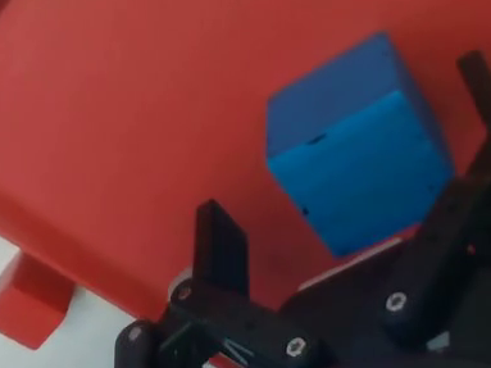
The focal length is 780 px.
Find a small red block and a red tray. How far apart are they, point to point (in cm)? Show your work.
Small red block: at (24, 303), depth ≈ 32.9 cm
Red tray: at (114, 68), depth ≈ 28.9 cm
Difference in the image plane ≈ 10.0 cm
Depth difference = 32.9 - 28.9 = 4.0 cm
Total distance = √(difference in the image plane² + depth difference²) = √(10.0² + 4.0²) = 10.8 cm
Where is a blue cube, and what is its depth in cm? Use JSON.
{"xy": [357, 162], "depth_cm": 23.5}
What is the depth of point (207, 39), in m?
0.28
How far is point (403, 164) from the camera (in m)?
0.23
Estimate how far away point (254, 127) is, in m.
0.30
